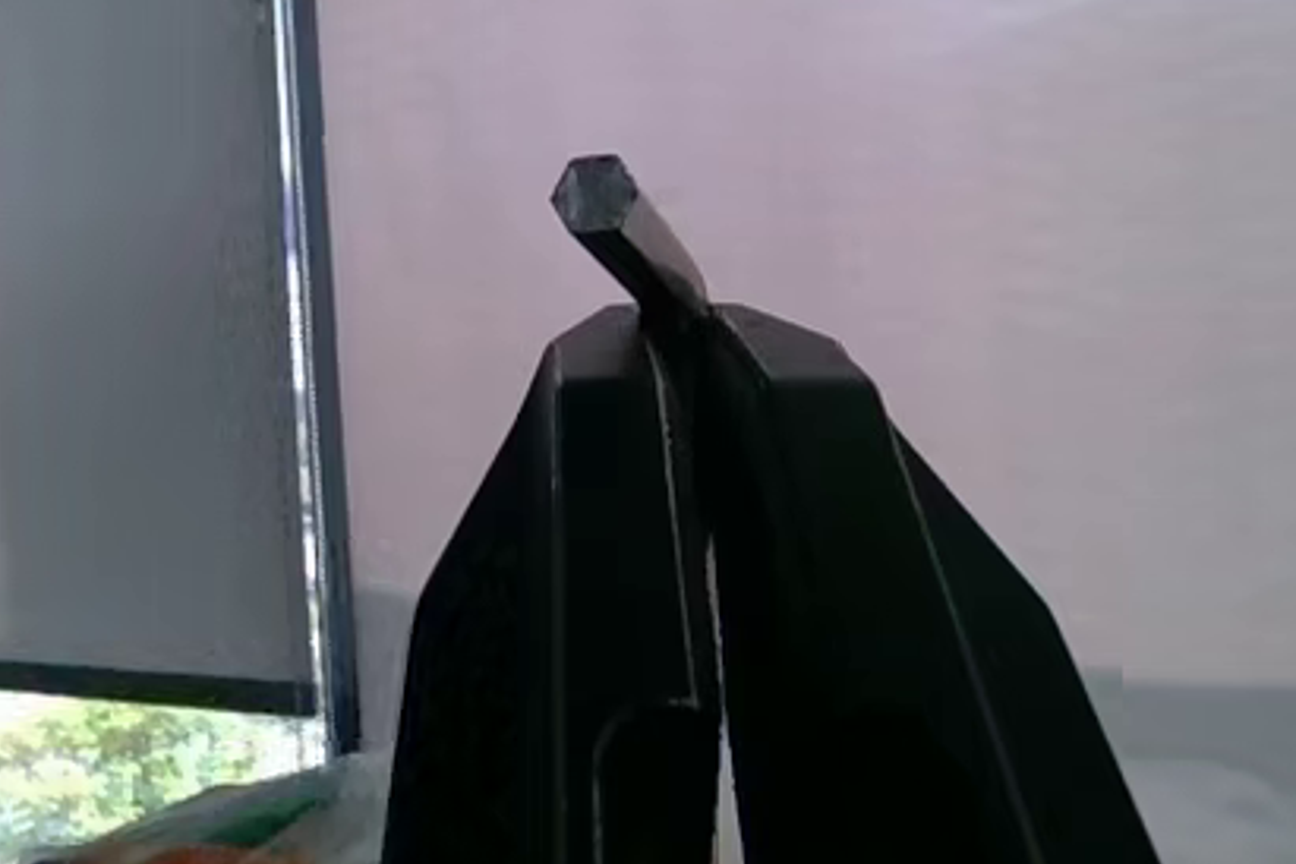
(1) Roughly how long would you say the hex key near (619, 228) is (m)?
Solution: 0.014 m
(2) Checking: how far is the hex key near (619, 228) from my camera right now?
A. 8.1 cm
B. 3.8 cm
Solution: A.
